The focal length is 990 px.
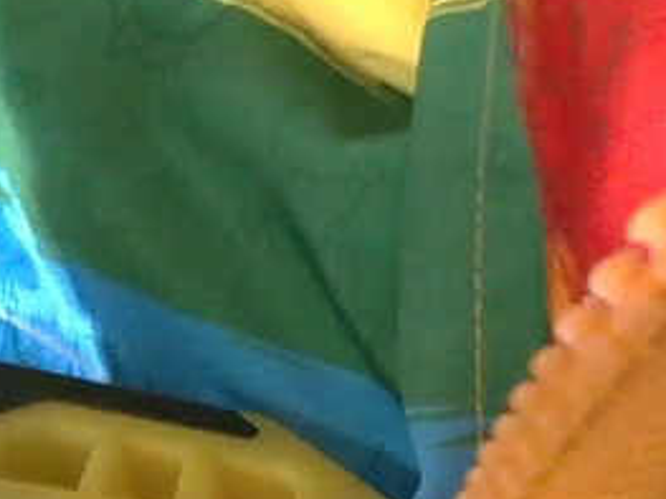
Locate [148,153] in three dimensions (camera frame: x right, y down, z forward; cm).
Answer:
(-2.7, -1.4, 15.4)

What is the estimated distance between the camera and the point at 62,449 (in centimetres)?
12.2

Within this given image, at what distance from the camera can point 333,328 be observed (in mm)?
130

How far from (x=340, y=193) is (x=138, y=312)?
0.043 meters

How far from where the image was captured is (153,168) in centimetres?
15.3

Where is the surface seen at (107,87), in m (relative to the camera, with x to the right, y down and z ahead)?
(-0.034, -0.025, 0.160)

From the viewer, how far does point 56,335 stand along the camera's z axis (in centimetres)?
17.4

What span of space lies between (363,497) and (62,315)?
0.072 meters

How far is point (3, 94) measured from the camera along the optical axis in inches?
6.75

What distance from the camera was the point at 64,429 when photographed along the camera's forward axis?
123 mm

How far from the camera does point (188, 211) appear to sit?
14.8 centimetres

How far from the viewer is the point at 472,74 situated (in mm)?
98

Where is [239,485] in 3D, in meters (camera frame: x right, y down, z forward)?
(-0.011, 0.029, 0.122)

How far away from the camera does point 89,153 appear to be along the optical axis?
16.0 centimetres
